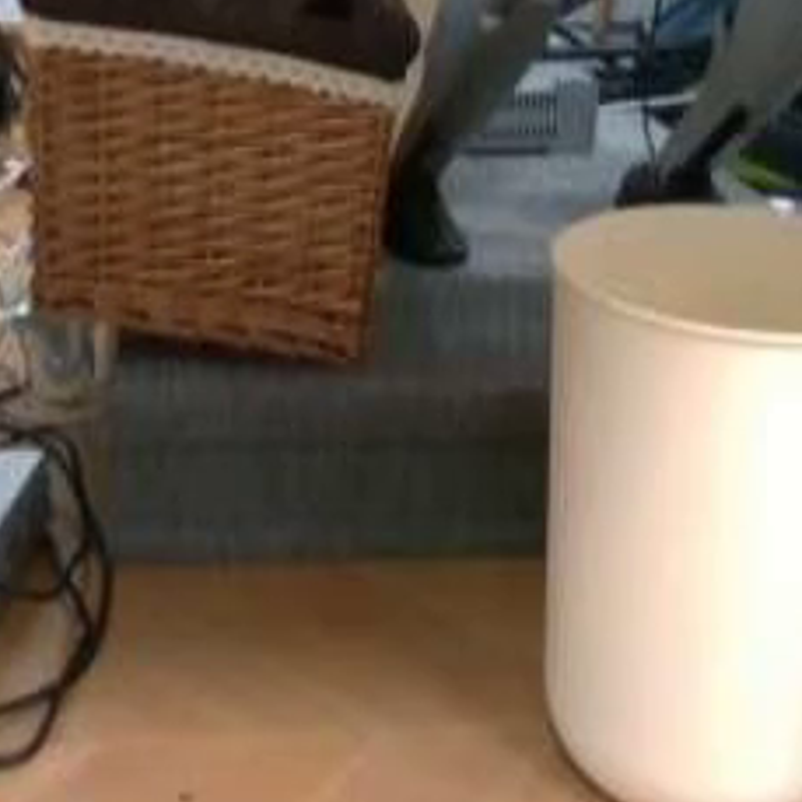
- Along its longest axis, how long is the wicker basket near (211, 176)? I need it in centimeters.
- 28.9 cm
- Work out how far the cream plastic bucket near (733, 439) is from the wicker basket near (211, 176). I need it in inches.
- 19.0 in
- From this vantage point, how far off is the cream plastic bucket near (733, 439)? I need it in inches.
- 23.5 in
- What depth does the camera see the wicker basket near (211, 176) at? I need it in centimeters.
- 93.8 cm
